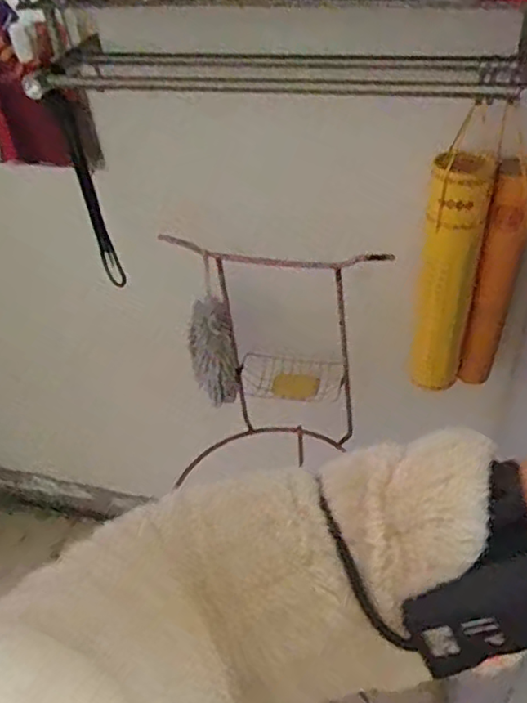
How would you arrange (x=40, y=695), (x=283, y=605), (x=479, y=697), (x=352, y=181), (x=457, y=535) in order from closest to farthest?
1. (x=40, y=695)
2. (x=457, y=535)
3. (x=283, y=605)
4. (x=352, y=181)
5. (x=479, y=697)

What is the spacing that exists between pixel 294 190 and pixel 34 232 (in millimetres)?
463

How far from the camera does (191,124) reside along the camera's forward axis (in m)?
0.840

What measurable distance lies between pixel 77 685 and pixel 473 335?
2.573ft

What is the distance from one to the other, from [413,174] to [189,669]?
771 mm

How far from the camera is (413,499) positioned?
254 millimetres

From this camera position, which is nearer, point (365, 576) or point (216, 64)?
point (365, 576)

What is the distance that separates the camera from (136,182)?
0.913 metres

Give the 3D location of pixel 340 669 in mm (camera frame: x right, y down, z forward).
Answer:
(171, 705, 1326)

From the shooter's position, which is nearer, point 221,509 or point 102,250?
point 221,509

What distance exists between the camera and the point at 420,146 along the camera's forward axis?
85.0 cm

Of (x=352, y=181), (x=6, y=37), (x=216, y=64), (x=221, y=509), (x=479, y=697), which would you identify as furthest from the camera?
(x=6, y=37)

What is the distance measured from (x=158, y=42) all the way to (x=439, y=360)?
0.602 meters

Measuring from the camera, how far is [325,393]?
40.04 inches

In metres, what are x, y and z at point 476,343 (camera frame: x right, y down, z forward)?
(0.319, -0.011, 0.906)

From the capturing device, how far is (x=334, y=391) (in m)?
1.011

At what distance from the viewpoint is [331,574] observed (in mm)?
265

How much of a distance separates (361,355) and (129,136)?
18.37 inches

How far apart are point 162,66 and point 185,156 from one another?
129 mm

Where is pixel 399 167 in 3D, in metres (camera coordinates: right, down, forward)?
(0.192, -0.259, 0.876)

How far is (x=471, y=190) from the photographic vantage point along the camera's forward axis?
74.1 centimetres

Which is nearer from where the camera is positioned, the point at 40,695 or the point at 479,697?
the point at 40,695

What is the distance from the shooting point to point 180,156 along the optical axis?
2.882 feet
